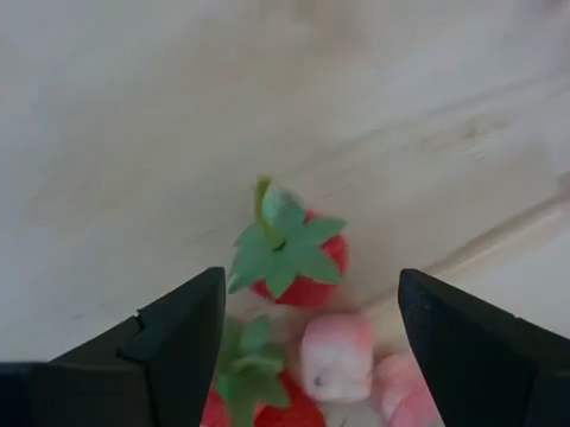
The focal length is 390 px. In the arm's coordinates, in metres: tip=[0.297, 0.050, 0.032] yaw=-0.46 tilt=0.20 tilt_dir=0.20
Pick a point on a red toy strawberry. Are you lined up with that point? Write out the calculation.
Red toy strawberry: pixel (290, 262)
Going straight down, the gripper lands at: (291, 248)
Gap right in the picture ≈ -0.007 m
Gap up in the picture ≈ 0.007 m, after correcting for the viewing angle (in raw pixels, the point is below the landing spot)
Picture right, in the arm's axes = (cos(yaw), sin(yaw)) = (cos(-0.46), sin(-0.46)) = (0.896, -0.444)
Picture up, in the arm's axes = (-sin(yaw), cos(yaw)) = (0.444, 0.896)
Move = gap right × picture right + gap up × picture up = -0.007 × (0.896, -0.444) + 0.007 × (0.444, 0.896) = (-0.003, 0.009) m
Target = tip + move = (0.297, 0.050) + (-0.003, 0.009) = (0.294, 0.059) m
Distance to move = √((-0.003)² + 0.009²) = 0.009 m
Lined up (within 0.02 m)? 0.009 < 0.02, so yes
